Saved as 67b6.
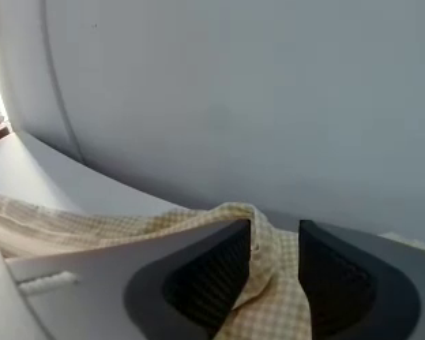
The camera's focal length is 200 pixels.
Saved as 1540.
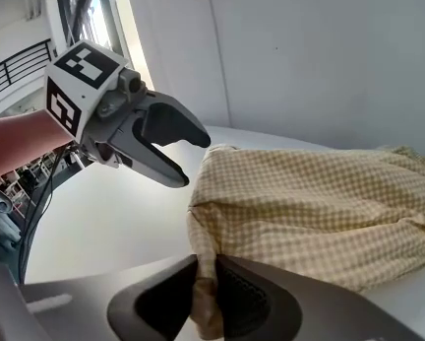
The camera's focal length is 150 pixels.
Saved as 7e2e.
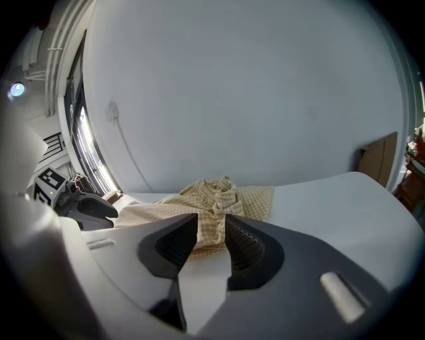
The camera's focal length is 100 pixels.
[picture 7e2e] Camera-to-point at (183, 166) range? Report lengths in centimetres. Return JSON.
{"estimate_cm": 39.1}

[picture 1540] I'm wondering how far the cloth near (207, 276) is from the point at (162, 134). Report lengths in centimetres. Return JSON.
{"estimate_cm": 18.4}

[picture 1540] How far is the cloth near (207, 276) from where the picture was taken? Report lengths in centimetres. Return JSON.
{"estimate_cm": 8.7}

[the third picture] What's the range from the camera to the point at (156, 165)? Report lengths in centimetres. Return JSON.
{"estimate_cm": 43.7}

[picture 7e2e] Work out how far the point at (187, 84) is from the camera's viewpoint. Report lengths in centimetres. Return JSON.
{"estimate_cm": 26.2}

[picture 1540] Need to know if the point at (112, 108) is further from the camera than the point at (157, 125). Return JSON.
{"estimate": false}

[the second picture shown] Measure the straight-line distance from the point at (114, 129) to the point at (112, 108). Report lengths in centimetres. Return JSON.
{"estimate_cm": 2.3}

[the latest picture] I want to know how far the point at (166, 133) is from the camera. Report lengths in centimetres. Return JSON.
{"estimate_cm": 35.2}

